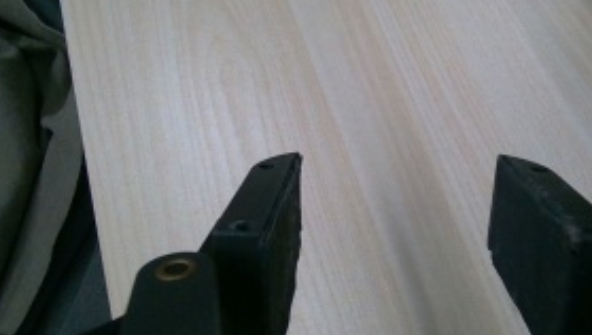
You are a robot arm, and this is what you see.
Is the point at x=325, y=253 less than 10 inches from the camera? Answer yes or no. yes
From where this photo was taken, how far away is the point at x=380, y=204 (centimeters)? Somewhere near 17.1 centimeters.
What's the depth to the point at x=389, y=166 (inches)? Maybe 6.9 inches.
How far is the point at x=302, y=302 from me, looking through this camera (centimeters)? 17.0 centimeters from the camera.
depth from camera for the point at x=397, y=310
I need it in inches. Around 6.3 inches.
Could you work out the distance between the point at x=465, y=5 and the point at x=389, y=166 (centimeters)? I'd say 7.6 centimeters.
